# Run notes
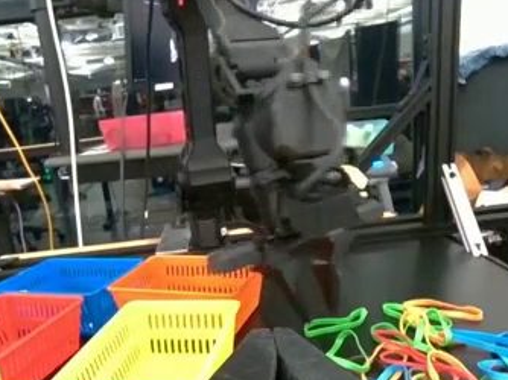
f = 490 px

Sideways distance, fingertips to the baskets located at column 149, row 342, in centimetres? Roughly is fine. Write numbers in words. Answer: Left: nine centimetres
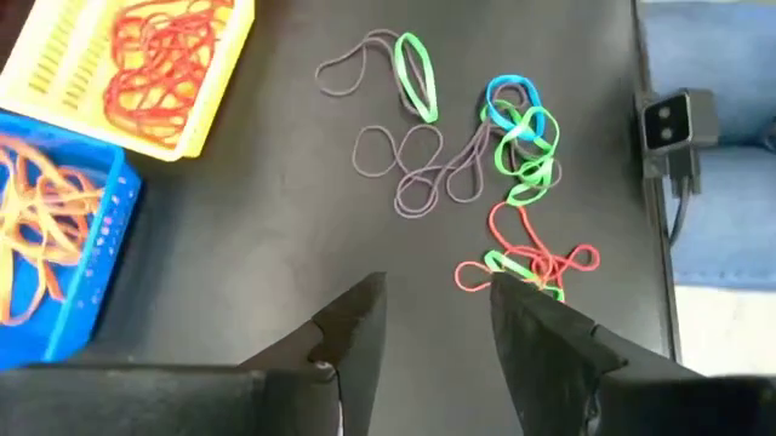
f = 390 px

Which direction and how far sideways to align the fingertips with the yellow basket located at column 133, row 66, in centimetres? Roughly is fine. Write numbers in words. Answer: Left: twenty-one centimetres
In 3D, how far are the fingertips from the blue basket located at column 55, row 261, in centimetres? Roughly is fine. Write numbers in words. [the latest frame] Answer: Twenty-nine centimetres
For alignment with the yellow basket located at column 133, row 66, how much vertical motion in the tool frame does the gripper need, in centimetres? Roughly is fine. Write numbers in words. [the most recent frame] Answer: Up: seven centimetres
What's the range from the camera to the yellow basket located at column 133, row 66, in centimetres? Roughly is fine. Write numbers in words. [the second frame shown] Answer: Twenty-nine centimetres
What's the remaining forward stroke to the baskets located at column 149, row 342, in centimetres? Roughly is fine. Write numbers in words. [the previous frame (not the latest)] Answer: Thirty-three centimetres
